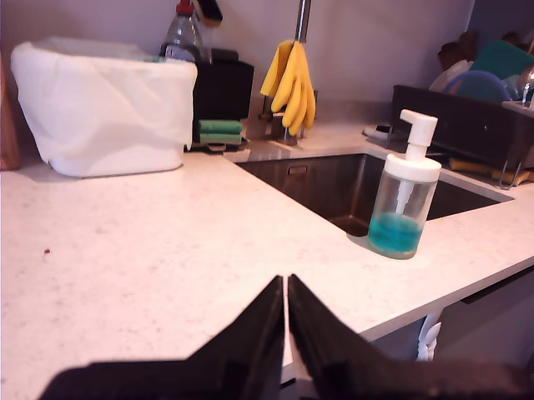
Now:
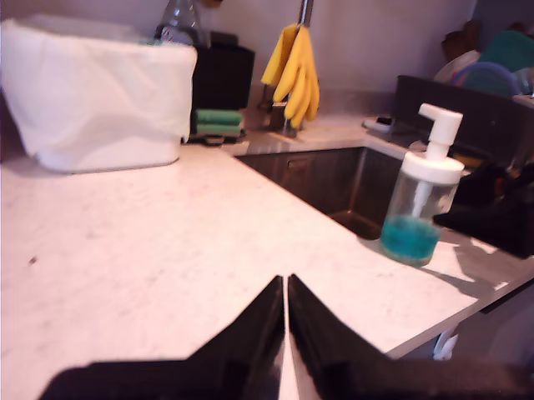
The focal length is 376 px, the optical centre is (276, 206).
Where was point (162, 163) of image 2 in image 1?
[166, 169]
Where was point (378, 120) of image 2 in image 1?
[377, 128]
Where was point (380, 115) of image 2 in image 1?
[379, 123]
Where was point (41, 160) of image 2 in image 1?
[55, 166]
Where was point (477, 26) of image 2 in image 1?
[473, 36]
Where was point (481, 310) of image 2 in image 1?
[463, 299]
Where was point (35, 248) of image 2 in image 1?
[48, 241]
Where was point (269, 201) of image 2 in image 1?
[265, 202]
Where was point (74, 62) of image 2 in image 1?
[85, 77]
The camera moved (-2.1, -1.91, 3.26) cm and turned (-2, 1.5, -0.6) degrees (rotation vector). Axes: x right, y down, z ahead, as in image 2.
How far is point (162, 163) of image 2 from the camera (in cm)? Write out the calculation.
Match in image 1: (166, 169)
Lens distortion: small
Without the rotation = (166, 169) rotated by (2, -1.5, 0.6) degrees = (155, 154)
Shift in y = 154 - 163 = -9 px, too small to triangulate
Depth by eye ≈ 60.7 cm
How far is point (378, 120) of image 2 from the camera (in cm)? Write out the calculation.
Match in image 1: (377, 128)
Lens distortion: small
Without the rotation = (377, 128) rotated by (2, -1.5, 0.6) degrees = (368, 116)
Shift in x = 368 - 378 = -10 px
Pixels from centre = 368 - 276 = 92 px
Depth = (focal length * move right - pixels from centre * move ahead) / shift = (376 * (-2.1) - 92 * 3.26) / (-10) = (-789.6 - 299.92) / (-10) = -1089.52 / (-10) = 109.0 cm
